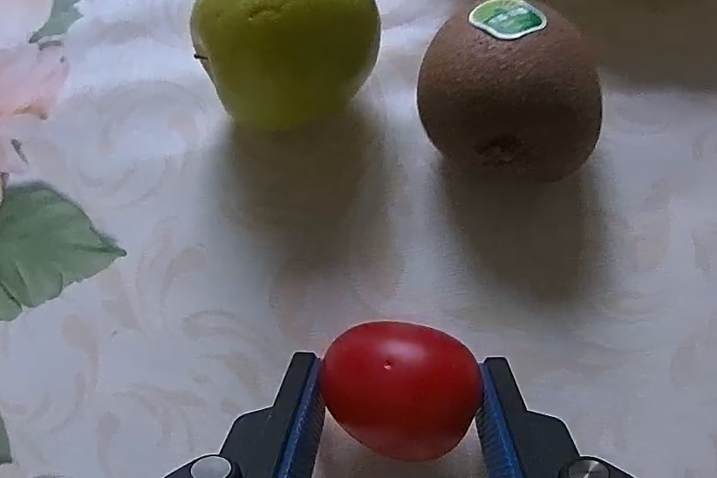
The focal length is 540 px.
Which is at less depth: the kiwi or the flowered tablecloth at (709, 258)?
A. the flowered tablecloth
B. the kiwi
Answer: B
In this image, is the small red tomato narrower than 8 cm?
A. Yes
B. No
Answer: A
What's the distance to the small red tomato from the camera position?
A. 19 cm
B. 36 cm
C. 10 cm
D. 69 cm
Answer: C
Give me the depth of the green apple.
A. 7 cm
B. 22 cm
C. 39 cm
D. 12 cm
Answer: D
